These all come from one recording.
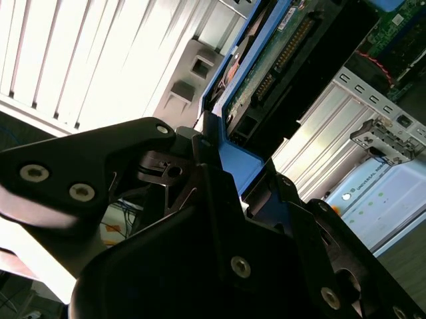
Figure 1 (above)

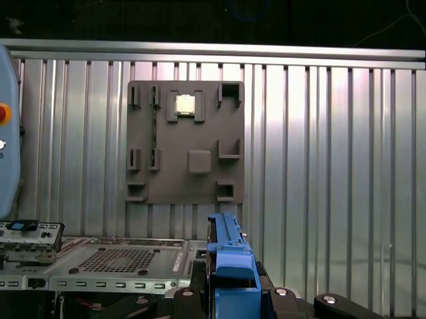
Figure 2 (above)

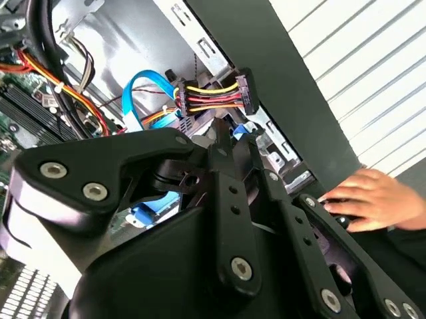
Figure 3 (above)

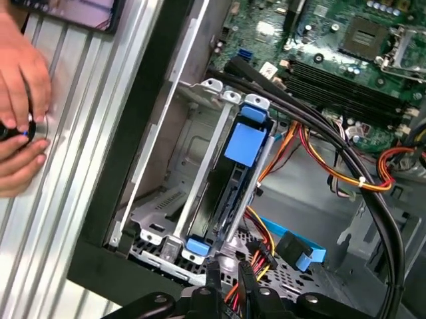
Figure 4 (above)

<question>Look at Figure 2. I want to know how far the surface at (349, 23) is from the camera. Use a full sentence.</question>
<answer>The camera sees the surface at (349, 23) at a depth of 1305 mm.</answer>
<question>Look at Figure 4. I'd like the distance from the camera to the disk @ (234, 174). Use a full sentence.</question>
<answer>The distance between the camera and the disk @ (234, 174) comes out to 196 mm.</answer>
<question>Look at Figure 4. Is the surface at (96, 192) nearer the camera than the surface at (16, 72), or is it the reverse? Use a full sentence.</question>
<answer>Depth-wise, of the surface at (96, 192) and the surface at (16, 72), the nearer is the surface at (96, 192).</answer>
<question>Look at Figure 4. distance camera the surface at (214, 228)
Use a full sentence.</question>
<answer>The surface at (214, 228) sits 199 mm from the camera.</answer>
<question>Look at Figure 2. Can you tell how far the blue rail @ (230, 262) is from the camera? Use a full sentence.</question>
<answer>The distance from the camera to the blue rail @ (230, 262) is 121 mm.</answer>
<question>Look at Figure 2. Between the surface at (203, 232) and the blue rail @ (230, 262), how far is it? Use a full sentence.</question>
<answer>Measured point to point, the blue rail @ (230, 262) and the surface at (203, 232) are 354 mm apart.</answer>
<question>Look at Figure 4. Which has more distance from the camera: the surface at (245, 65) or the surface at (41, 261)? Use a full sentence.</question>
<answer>As for the surface at (41, 261) and the surface at (245, 65), the farther away is the surface at (41, 261).</answer>
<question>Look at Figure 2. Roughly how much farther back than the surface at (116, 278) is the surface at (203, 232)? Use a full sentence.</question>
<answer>Along the depth axis, the surface at (203, 232) lies beyond the surface at (116, 278) by 173 mm.</answer>
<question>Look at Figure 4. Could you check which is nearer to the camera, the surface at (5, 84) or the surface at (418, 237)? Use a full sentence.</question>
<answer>Out of the surface at (5, 84) and the surface at (418, 237), closest to the camera is the surface at (418, 237).</answer>
